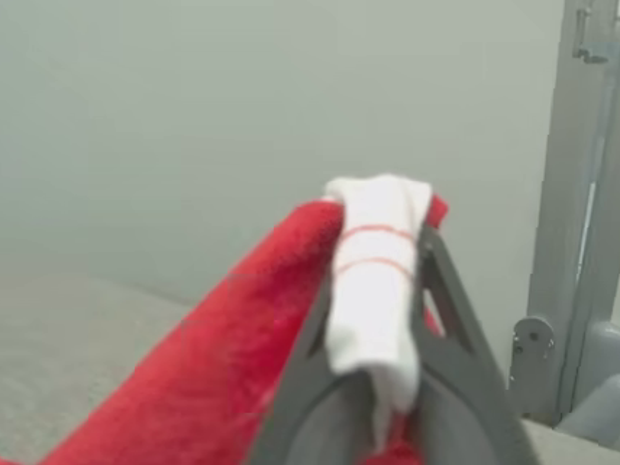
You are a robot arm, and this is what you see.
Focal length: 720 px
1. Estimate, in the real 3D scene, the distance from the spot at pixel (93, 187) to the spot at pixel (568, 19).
0.507 m
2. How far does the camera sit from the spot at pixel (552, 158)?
0.500 m
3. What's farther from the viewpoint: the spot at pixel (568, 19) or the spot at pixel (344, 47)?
The spot at pixel (344, 47)
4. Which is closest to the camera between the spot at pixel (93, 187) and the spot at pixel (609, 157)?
The spot at pixel (609, 157)
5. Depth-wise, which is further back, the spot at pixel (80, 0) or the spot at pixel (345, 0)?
The spot at pixel (80, 0)
